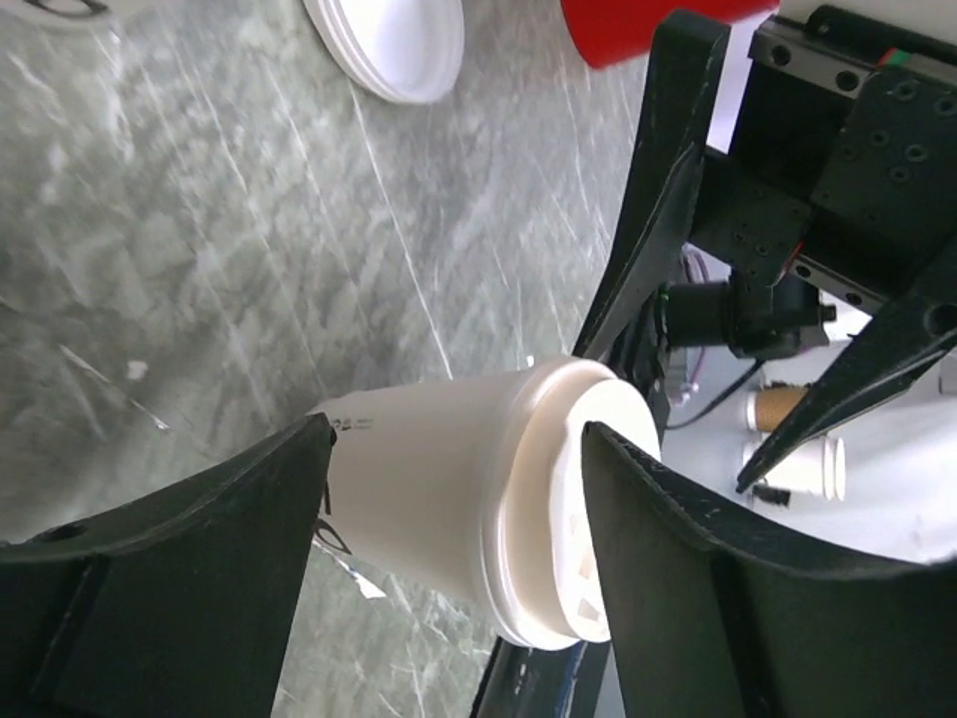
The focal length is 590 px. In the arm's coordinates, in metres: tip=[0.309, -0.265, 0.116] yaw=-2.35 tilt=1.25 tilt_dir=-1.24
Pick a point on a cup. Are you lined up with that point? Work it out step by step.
Cup: at (456, 492)
Going straight down, the gripper lands at: (231, 432)
Error right in the picture ≈ 0.011 m
Error up in the picture ≈ -0.016 m
Picture right, in the arm's axes = (cos(yaw), sin(yaw)) = (cos(-2.35), sin(-2.35)) = (-0.703, -0.711)
Picture up, in the arm's axes = (-sin(yaw), cos(yaw)) = (0.711, -0.703)
Move = error right * picture right + error up * picture up = 0.011 * (-0.703, -0.711) + (-0.016) * (0.711, -0.703) = (-0.019, 0.003) m
Goal = tip + move = (0.309, -0.265) + (-0.019, 0.003) = (0.290, -0.262) m
Distance to move = sqrt((-0.019)^2 + 0.003^2) = 0.019 m
Lined up (within 0.02 m)? 0.019 < 0.02, so yes
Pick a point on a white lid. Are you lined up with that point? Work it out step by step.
White lid: at (399, 48)
Going straight down, the gripper lands at: (231, 432)
Error right in the picture ≈ 0.062 m
Error up in the picture ≈ 0.182 m
Picture right, in the arm's axes = (cos(yaw), sin(yaw)) = (cos(-2.35), sin(-2.35)) = (-0.703, -0.711)
Picture up, in the arm's axes = (-sin(yaw), cos(yaw)) = (0.711, -0.703)
Move = error right * picture right + error up * picture up = 0.062 * (-0.703, -0.711) + 0.182 * (0.711, -0.703) = (0.086, -0.172) m
Goal = tip + move = (0.309, -0.265) + (0.086, -0.172) = (0.395, -0.437) m
Distance to move = sqrt(0.086^2 + (-0.172)^2) = 0.192 m
Lined up (within 0.02 m)? 0.192 >= 0.02, so no
